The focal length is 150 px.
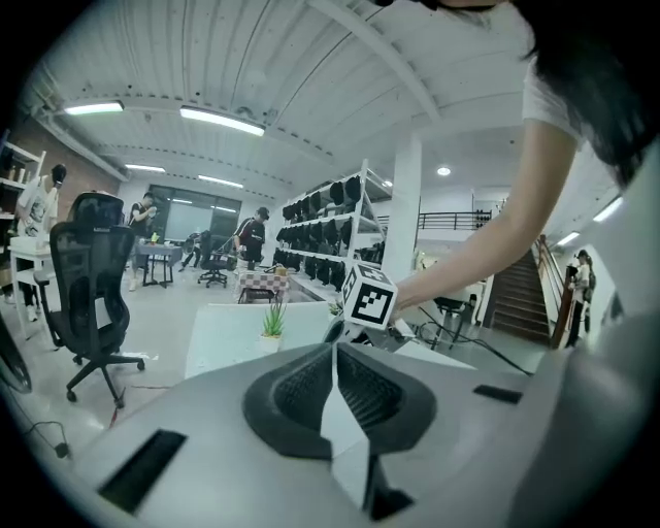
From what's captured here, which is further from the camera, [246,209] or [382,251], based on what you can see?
[246,209]

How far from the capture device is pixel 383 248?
5.536ft

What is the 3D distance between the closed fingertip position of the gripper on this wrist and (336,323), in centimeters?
19.7

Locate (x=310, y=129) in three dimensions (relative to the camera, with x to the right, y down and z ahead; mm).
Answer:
(-318, -2086, 1939)

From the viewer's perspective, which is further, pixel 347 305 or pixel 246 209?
pixel 246 209

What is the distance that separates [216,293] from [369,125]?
377.3cm

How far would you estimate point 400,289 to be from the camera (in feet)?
0.859

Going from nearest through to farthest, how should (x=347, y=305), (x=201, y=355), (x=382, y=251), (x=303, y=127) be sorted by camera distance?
(x=347, y=305) < (x=201, y=355) < (x=382, y=251) < (x=303, y=127)

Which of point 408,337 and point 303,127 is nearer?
point 408,337

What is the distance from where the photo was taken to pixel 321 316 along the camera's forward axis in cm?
64.0

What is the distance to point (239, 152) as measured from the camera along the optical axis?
8.471 feet

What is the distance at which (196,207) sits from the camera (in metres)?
3.815

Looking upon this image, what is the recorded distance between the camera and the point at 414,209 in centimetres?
149.2

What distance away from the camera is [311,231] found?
1860mm

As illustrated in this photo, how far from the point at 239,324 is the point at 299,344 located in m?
0.205

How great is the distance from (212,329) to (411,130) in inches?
96.87

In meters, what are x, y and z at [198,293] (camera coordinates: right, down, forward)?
(-2.406, 0.522, 2.286)

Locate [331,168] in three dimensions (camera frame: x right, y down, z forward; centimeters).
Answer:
(-0.1, -195.4, 286.5)

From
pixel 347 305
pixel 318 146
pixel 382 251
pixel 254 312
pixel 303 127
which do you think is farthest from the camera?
pixel 318 146

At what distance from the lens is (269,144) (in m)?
2.383

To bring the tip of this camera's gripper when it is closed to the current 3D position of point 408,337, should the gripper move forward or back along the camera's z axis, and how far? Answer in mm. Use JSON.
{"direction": "forward", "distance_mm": 158}

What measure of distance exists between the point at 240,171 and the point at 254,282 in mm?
3409

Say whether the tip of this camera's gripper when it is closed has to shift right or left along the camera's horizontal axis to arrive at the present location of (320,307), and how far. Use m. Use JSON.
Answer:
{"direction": "left", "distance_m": 0.063}

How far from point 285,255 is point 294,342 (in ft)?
7.421

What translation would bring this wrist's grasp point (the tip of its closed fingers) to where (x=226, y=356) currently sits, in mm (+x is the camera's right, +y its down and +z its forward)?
(-243, 152, 169)

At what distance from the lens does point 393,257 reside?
5.042ft

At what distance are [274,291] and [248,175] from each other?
3481 millimetres
